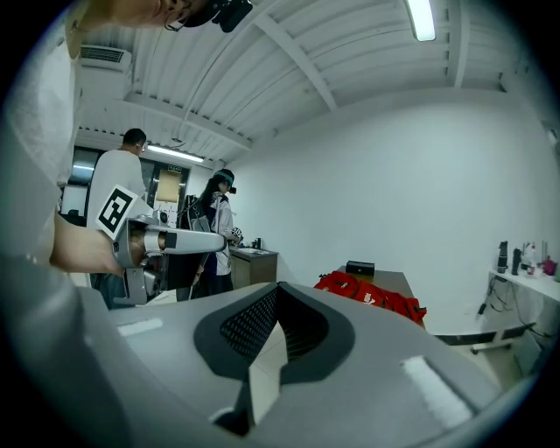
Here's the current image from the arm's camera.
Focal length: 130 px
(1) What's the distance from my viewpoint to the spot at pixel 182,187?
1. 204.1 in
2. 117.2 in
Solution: 2.
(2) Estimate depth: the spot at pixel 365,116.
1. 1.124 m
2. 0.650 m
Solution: 1.
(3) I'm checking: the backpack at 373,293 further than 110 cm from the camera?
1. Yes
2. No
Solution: 2.
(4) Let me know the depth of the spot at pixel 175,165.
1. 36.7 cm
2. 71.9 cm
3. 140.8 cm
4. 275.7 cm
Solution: 4.
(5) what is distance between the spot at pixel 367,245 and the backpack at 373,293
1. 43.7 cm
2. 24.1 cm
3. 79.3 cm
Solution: 3.
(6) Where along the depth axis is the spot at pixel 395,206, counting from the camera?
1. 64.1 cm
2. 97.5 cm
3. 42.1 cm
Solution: 2.
